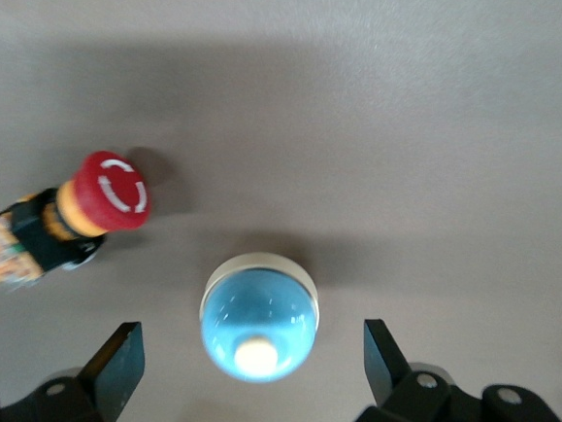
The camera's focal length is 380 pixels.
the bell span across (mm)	60
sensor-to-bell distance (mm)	173
